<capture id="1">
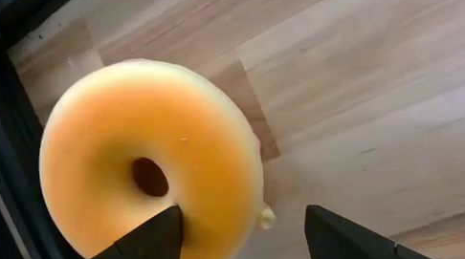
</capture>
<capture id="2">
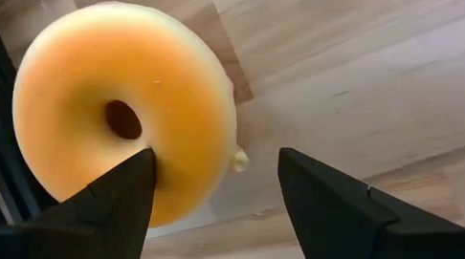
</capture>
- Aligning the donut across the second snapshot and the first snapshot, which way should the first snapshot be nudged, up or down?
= up
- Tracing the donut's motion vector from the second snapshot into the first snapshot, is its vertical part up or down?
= down
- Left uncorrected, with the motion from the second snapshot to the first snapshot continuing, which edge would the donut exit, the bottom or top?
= bottom
